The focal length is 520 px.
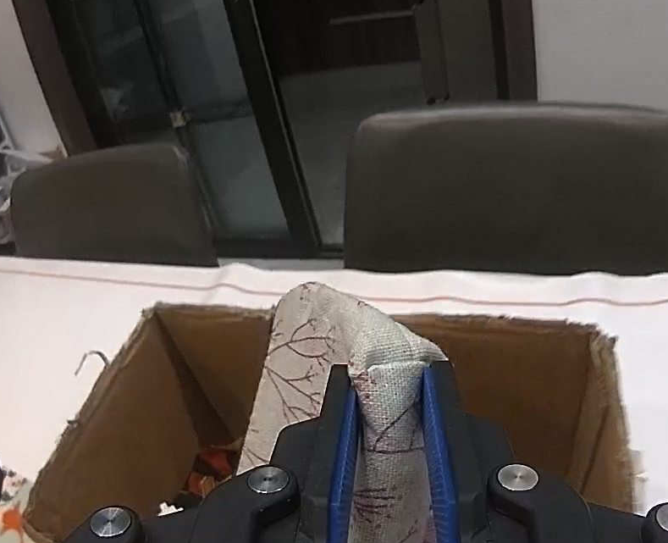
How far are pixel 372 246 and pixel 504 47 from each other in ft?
2.59

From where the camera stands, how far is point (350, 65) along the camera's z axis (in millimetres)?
3176

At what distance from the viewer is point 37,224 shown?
689 millimetres

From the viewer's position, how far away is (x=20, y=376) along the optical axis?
49.2cm

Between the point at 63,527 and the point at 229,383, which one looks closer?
the point at 63,527

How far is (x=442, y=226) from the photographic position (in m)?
0.53

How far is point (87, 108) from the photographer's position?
1665 mm

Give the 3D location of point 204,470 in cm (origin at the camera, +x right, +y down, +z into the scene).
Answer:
(-7.5, 11.3, 27.7)

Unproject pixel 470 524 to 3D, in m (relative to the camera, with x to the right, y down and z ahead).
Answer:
(0.020, 0.039, 0.071)

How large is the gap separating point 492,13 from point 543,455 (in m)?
1.15

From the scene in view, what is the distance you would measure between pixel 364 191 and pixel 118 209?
0.33 metres

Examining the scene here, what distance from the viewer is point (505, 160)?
0.48 meters

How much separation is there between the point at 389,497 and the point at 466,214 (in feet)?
1.39

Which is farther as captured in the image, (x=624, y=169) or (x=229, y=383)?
(x=624, y=169)

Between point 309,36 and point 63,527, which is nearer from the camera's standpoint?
point 63,527

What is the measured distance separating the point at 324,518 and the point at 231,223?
72.10 inches

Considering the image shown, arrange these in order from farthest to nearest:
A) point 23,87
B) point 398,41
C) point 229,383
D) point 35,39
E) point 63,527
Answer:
1. point 398,41
2. point 23,87
3. point 35,39
4. point 229,383
5. point 63,527

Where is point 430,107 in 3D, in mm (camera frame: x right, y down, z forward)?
(99, -170, 517)

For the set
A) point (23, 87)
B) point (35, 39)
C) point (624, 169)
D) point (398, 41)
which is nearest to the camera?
point (624, 169)

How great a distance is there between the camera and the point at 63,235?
2.229ft

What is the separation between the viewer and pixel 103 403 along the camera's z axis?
23.5cm

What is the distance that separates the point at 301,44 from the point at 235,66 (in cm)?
195.2

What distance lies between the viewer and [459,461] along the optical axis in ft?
0.27
